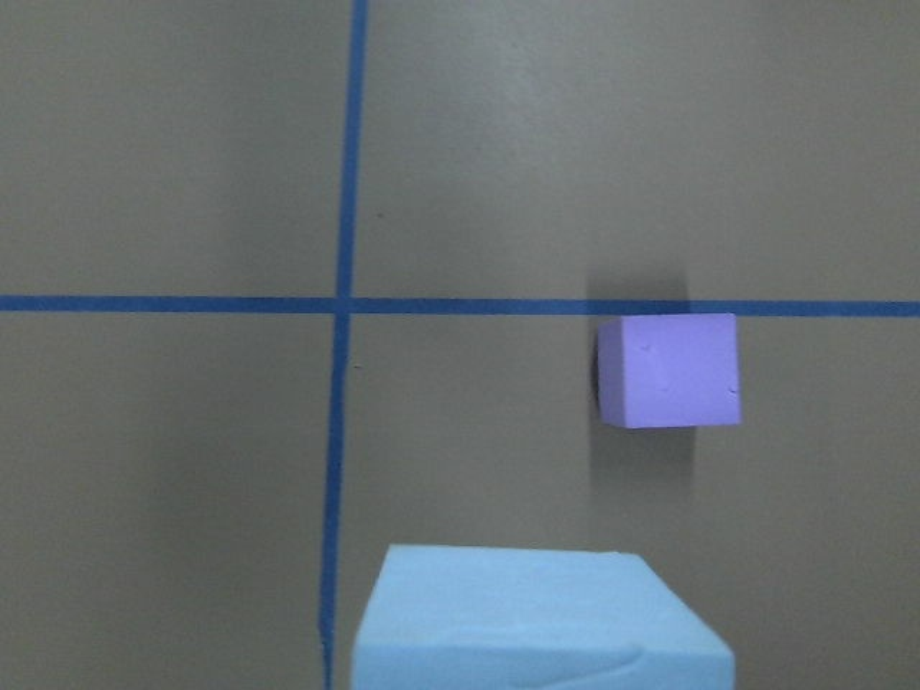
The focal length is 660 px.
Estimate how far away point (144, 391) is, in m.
0.412
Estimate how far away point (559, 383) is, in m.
0.418
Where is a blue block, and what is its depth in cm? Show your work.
Pixel: (457, 617)
Opposite edges: (364, 617), (696, 617)
Apparent span = 696 - 364 = 332 px
True span ~ 6.6 cm
Depth = focal length * true span / apparent span = 660 * 6.6 / 332 = 13.1 cm
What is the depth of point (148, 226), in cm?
41.8
